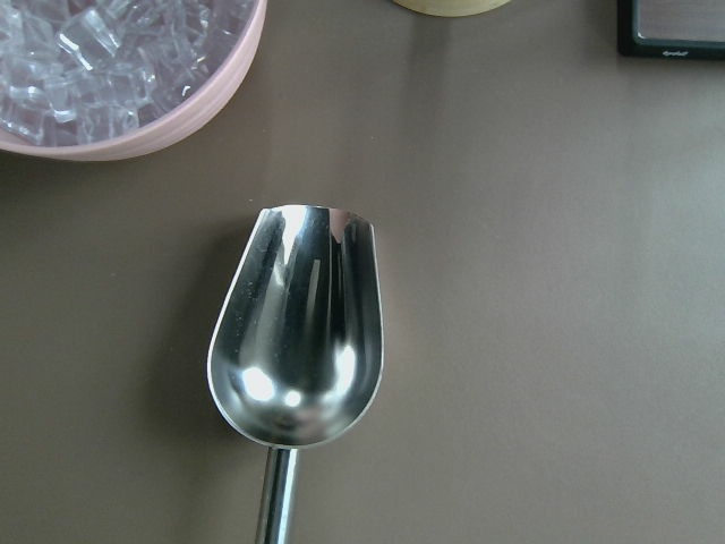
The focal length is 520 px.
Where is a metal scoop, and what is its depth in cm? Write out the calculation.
Position in the image: (296, 351)
Edges: (295, 205), (295, 478)
Apparent size = 478 − 205 = 273 px
Actual size ≈ 16.1 cm
Depth = focal length × actual size / apparent size = 520 × 16.1 / 273 = 30.7 cm
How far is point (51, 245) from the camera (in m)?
0.337
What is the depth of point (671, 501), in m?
0.329
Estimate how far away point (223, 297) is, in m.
0.336
